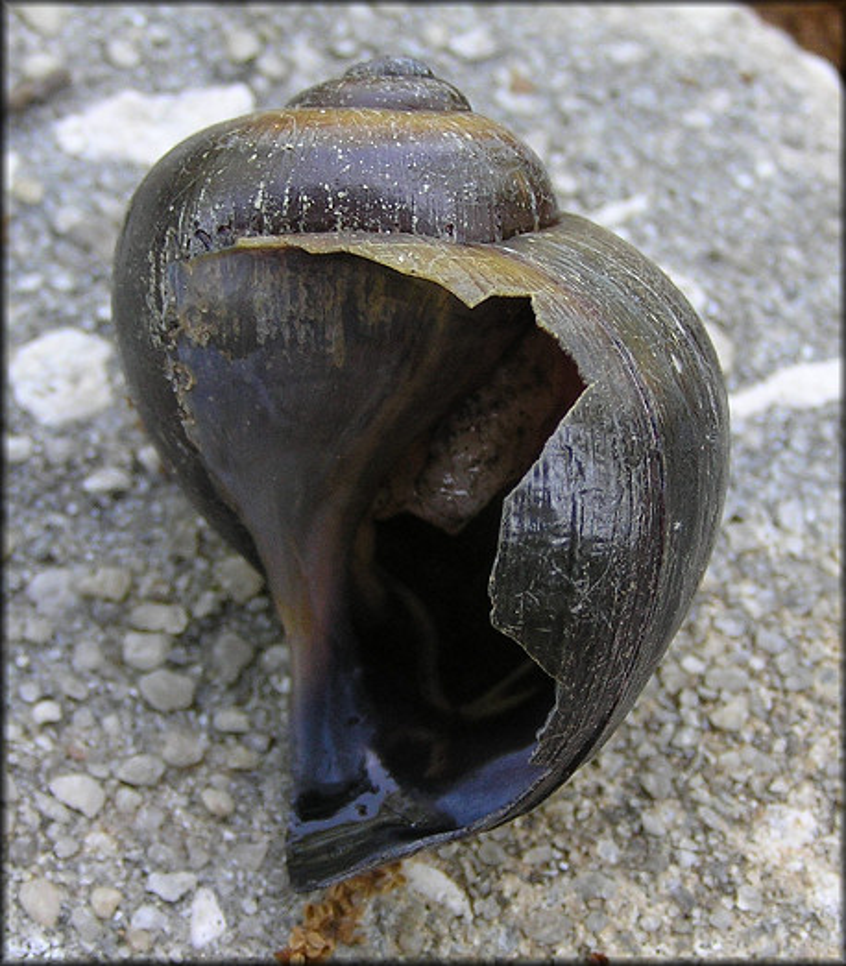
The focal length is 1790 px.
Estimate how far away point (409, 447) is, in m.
0.116
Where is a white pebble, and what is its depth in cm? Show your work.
Position in the image: (148, 122)
Edge pixels: (58, 141), (252, 98)
Span in the image = √((252 − 58)² + (141 − 98)²) = 199 px
Real span ≈ 1.6 cm
Distance = focal length × real span ÷ span in the image = 1790 × 1.6 ÷ 199 = 14.4 cm
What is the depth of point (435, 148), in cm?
10.8
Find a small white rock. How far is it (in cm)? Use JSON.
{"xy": [61, 375], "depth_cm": 13.3}
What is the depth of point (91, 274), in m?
0.138
